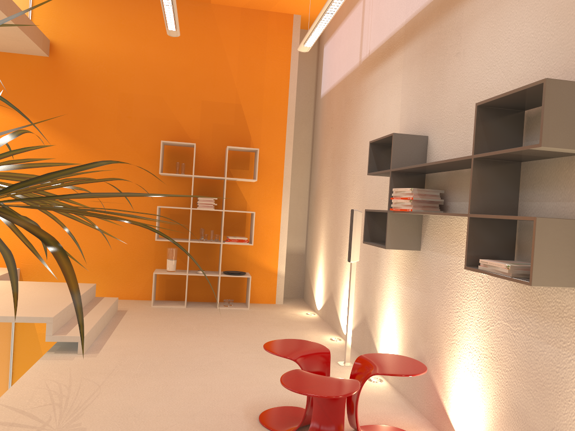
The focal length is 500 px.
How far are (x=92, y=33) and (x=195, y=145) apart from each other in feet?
6.26

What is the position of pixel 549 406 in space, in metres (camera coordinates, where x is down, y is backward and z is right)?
(0.81, -2.11, 1.11)

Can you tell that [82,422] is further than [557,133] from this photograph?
Yes

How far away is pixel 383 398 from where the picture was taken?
137 inches

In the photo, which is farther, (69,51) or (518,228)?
(69,51)

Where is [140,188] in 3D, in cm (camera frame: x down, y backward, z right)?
(-34, -630, -187)

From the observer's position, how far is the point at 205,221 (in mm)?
6455

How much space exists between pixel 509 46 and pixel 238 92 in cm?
438

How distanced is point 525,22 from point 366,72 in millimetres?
2478

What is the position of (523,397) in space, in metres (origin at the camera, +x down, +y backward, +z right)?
(0.83, -2.28, 1.08)

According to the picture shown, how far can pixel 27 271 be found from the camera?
6.10m

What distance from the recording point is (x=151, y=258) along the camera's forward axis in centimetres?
635

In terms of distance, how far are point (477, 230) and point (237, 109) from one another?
4640mm

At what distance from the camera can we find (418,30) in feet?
12.1

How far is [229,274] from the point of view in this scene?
6158 mm

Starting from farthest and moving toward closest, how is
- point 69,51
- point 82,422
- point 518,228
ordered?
1. point 69,51
2. point 82,422
3. point 518,228

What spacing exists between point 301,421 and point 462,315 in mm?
1092

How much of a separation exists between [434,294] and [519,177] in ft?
3.47

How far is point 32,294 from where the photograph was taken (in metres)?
4.83

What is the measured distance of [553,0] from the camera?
2.23 m

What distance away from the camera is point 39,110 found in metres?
6.08

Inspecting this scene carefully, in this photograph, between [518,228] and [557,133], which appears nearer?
[557,133]

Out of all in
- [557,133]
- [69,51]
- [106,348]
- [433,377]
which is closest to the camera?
[557,133]
